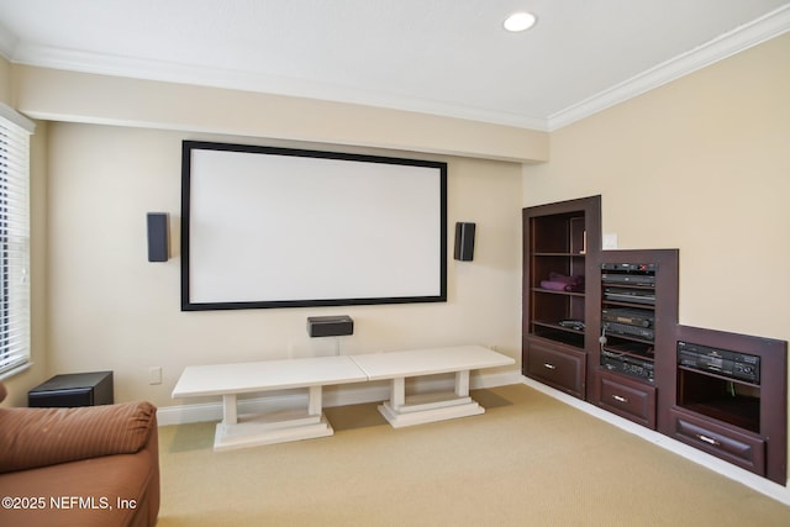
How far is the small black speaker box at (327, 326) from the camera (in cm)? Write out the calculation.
Edge pixels: (306, 327), (353, 325)
True span ≈ 38.5 cm
Apparent span = √((353 − 306)² + (327 − 325)²) = 47 px
Focal length ≈ 400 px
Distance from the camera = focal length × true span ÷ apparent span = 400 × 38.5 ÷ 47 = 327.7 cm
